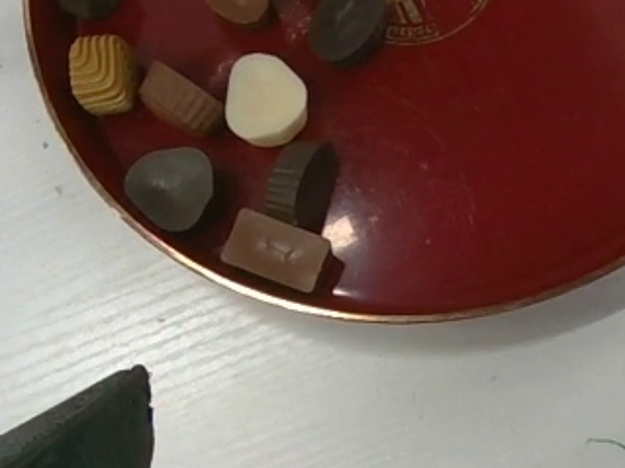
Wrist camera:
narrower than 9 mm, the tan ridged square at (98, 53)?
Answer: No
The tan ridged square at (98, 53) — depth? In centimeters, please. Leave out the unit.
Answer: 31.7
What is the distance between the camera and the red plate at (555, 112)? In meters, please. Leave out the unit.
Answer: 0.323
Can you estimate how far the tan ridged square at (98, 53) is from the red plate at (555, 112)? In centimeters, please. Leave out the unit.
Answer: 17.4
